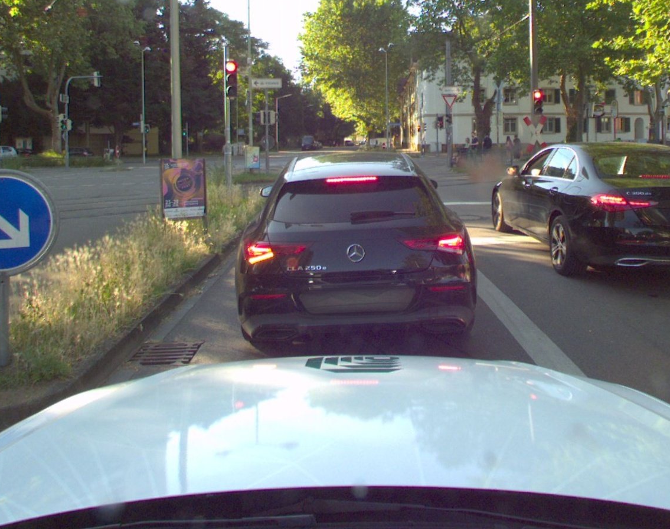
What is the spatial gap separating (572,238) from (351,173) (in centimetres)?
299

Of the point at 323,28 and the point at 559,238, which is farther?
the point at 323,28

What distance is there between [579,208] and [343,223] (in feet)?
9.79

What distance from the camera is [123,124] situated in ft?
185

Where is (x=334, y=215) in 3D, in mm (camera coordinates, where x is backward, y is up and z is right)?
(-3932, 337, -4)

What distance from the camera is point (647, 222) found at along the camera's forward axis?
533 centimetres

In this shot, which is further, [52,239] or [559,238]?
[559,238]

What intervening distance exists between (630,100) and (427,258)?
64.5m

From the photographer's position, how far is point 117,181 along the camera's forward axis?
2312 centimetres

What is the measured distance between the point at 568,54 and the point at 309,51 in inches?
1541

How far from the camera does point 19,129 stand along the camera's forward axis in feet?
169

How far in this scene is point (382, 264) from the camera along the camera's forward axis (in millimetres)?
3761

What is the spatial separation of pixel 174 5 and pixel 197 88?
5361cm

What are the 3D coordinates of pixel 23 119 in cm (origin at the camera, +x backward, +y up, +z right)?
(-5136, 1308, -2851)

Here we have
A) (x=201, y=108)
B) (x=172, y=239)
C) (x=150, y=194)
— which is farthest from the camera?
(x=201, y=108)

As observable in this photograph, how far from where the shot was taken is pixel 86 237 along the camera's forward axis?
9.87 meters

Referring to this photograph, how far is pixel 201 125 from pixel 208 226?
54.5 metres

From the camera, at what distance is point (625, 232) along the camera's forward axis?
5336 mm

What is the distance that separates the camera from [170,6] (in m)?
7.89

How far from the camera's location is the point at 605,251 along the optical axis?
5465 mm

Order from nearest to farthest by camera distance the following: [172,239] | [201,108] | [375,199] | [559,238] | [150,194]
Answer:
[375,199] < [559,238] < [172,239] < [150,194] < [201,108]

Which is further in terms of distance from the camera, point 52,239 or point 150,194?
point 150,194

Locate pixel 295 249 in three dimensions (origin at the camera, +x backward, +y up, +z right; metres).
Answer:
(-3.80, 0.11, -0.26)
